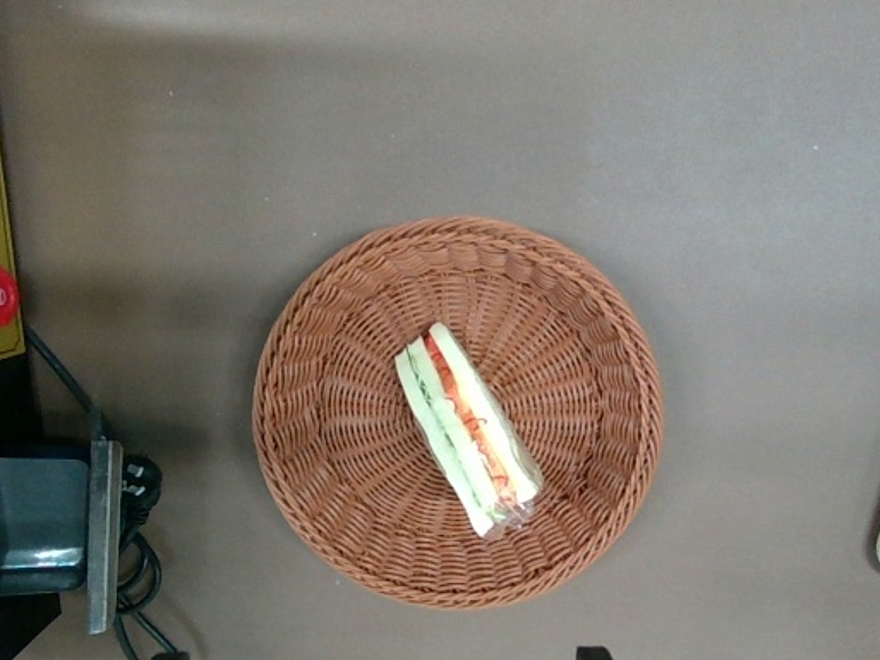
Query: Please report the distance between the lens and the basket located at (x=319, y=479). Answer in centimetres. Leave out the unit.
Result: 51.6
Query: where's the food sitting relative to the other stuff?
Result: The wrapped sandwich is lying inside the round wicker basket.
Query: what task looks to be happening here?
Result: It looks like a pick-and-place task with a wrapped sandwich, though a still can't show whether it's being put down or picked up.
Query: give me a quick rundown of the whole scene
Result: A round brown wicker basket sits on a plain grey-brown surface with a wrapped sandwich in it. At the left edge there's some dark equipment with a metal plate and black cables, plus part of a yellow item with a red round piece on it. The rest of the surface is mostly clear, apart from small bits of things cut off at the right and bottom edges.
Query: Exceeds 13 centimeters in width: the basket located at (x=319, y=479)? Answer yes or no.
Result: yes
